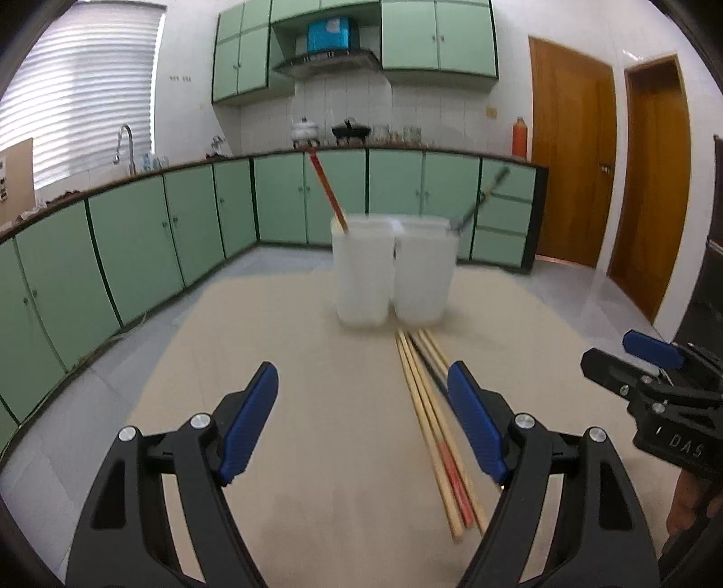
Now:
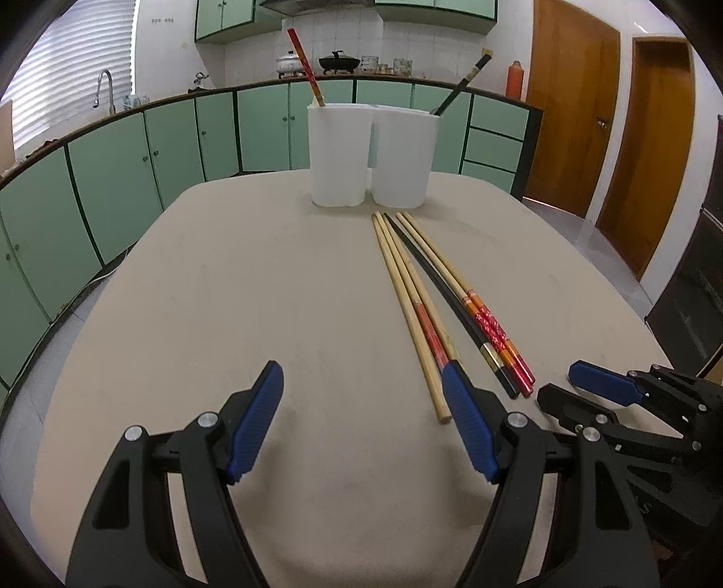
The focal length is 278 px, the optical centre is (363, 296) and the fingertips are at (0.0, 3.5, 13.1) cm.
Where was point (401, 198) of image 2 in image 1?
[422, 314]
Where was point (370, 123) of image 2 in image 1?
[393, 245]
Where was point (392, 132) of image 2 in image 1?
[414, 251]
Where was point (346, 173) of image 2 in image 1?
[370, 295]
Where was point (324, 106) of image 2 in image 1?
[347, 231]
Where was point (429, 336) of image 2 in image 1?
[448, 470]
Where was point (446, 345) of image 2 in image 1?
[463, 477]
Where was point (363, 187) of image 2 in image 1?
[386, 299]
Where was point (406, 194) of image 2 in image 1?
[428, 310]
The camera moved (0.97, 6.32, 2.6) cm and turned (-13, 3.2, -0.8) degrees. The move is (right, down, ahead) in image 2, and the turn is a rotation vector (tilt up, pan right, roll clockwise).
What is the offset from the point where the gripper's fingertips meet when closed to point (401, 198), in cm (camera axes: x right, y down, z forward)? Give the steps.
In image 1: (422, 314)
Lens distortion: too large to triangulate
Depth by eye ≈ 32.0 cm
Right of the camera ≈ 4.6 cm
Down from the camera ≈ -11.9 cm
From the fingertips = (right, down, depth) - fingertips = (4.6, -11.9, 32.0) - (0.0, 3.5, 13.1) = (4.6, -15.4, 18.9) cm
Would the fingertips close on that exact spot? no
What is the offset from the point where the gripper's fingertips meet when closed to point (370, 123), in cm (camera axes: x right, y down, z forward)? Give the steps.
In image 1: (393, 245)
Lens distortion: too large to triangulate
Depth by eye ≈ 25.1 cm
Right of the camera ≈ 0.7 cm
Down from the camera ≈ -18.2 cm
From the fingertips = (right, down, depth) - fingertips = (0.7, -18.2, 25.1) - (0.0, 3.5, 13.1) = (0.7, -21.7, 12.0) cm
Would the fingertips close on that exact spot? no
